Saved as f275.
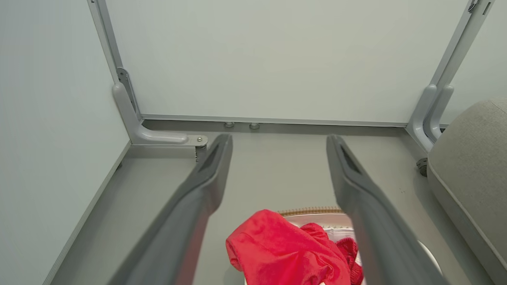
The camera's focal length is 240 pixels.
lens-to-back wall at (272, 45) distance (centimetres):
69.6
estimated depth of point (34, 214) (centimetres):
39.7
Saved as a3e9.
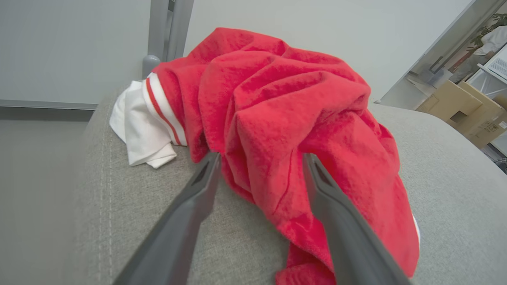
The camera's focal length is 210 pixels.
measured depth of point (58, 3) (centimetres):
38.7
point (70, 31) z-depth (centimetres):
42.6
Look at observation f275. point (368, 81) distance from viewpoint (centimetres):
75.6
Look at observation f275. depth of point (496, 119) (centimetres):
45.5
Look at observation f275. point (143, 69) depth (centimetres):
75.0
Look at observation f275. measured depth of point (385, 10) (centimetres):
62.5
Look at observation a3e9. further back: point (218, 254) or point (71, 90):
point (71, 90)
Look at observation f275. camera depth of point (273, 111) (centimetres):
83.8
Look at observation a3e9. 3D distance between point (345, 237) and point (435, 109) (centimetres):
258.9
